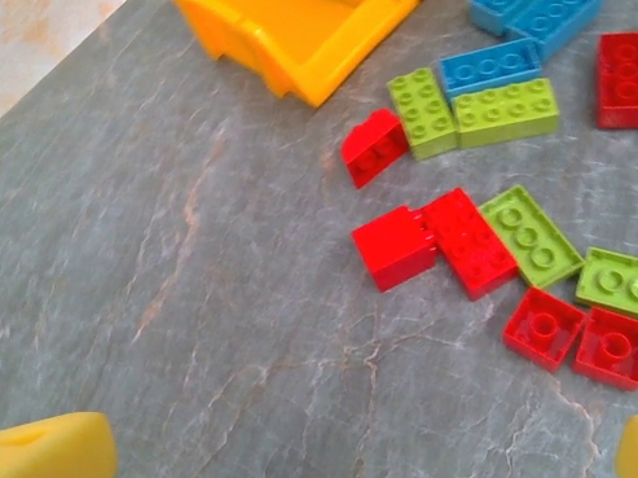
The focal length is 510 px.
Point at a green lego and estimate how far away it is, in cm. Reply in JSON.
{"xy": [546, 257], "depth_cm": 29.6}
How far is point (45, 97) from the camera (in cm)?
50.0
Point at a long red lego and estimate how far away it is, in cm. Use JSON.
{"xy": [627, 69], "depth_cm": 32.6}
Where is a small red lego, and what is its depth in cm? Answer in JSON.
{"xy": [373, 144], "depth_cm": 33.5}
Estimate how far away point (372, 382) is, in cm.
29.7
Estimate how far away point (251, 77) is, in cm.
43.8
